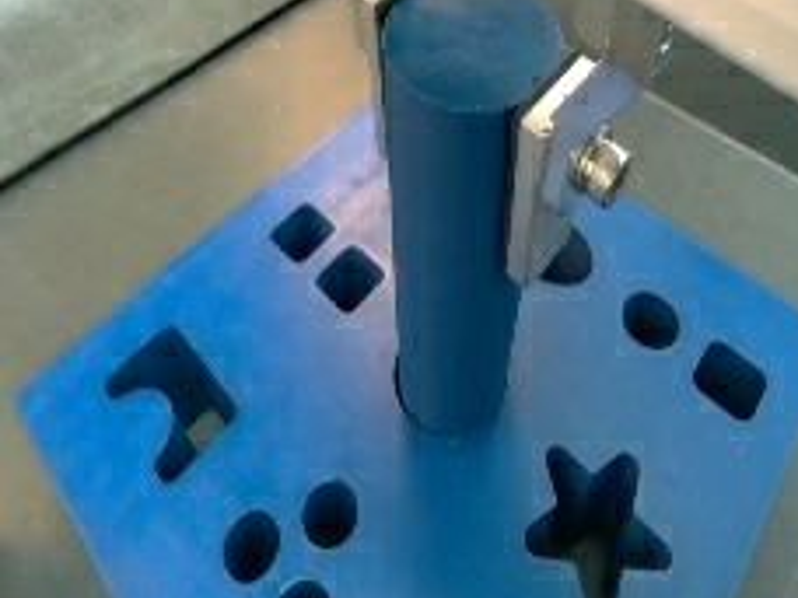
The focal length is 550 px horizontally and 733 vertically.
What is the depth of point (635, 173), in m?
0.344
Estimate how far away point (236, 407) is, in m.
0.205
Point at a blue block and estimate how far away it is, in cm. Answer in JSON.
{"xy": [292, 561], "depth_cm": 17.5}
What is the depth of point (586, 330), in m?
0.219
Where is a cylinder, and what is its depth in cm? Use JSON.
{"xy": [463, 54], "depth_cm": 11.1}
